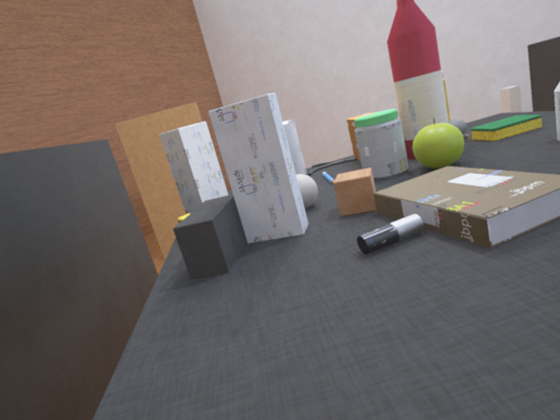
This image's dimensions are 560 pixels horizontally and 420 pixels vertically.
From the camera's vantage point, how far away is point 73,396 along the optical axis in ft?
1.597

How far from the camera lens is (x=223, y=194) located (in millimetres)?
811

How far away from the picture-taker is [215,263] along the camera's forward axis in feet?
1.419

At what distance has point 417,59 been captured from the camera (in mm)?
683

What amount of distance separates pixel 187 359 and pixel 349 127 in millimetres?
723

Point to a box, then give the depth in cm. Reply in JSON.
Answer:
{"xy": [211, 237], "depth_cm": 42.4}

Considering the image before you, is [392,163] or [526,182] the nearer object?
[526,182]

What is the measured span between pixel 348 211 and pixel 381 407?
339mm

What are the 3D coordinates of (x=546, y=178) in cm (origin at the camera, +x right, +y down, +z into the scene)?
(27.2, -3.2, 38.1)

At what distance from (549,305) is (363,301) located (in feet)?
0.403

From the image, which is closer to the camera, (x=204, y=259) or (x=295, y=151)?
(x=204, y=259)

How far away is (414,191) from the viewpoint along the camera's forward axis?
0.452 metres

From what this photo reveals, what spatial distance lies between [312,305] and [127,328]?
1.739ft

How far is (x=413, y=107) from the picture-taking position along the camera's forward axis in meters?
0.713

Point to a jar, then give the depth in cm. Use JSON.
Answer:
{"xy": [381, 144], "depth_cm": 63.8}

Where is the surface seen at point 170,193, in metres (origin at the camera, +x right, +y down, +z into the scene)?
(-0.787, -0.116, 2.656)

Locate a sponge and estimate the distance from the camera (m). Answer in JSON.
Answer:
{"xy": [507, 127], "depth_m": 0.719}

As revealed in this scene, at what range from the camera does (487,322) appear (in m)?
0.243

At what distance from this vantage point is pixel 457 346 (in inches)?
9.04

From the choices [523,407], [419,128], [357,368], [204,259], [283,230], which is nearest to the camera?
[523,407]
